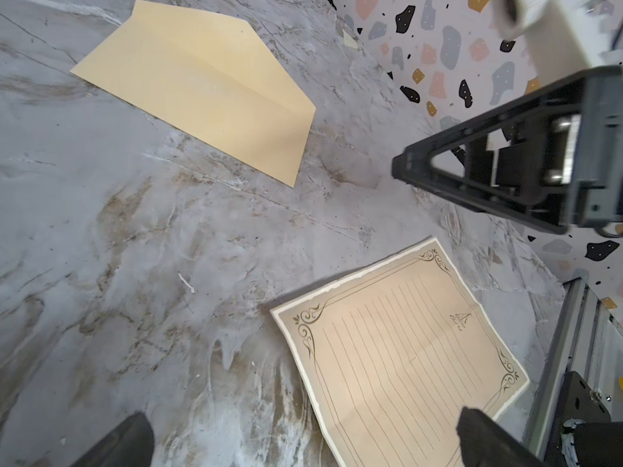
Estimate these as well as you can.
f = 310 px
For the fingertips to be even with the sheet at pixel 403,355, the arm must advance 166 millimetres.
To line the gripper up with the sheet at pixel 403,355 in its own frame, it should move 97 millimetres right and 127 millimetres down.
